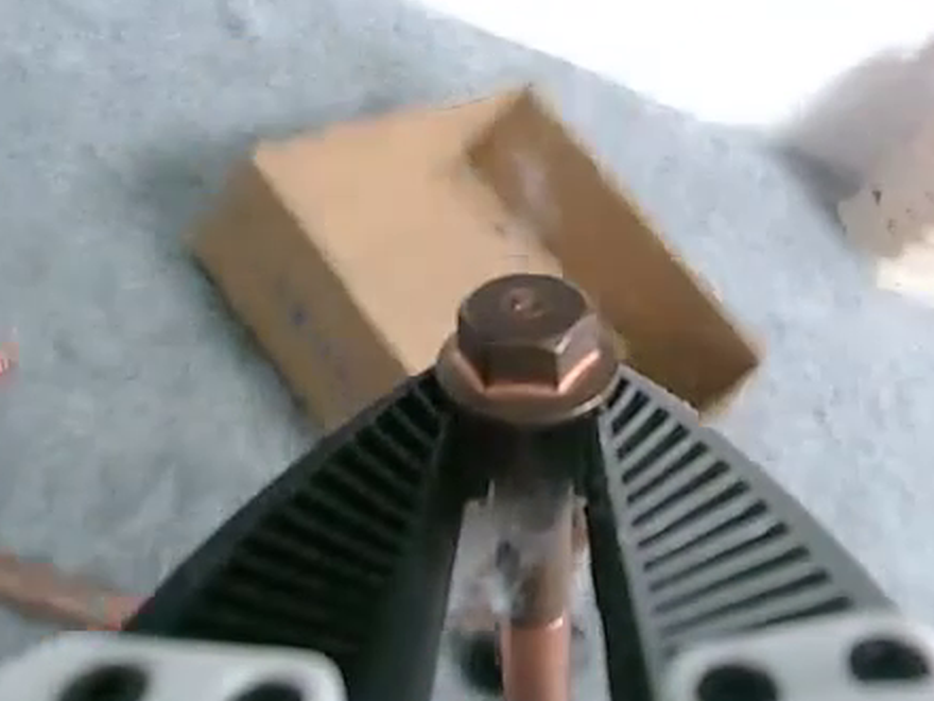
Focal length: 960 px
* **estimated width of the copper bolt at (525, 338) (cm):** 2.0
